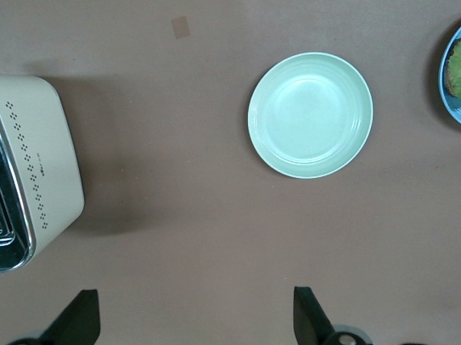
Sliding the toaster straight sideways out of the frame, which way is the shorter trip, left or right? left
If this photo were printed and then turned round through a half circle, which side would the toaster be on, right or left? right
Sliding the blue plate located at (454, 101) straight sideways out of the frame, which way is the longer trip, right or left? left
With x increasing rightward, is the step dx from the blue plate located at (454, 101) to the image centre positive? no
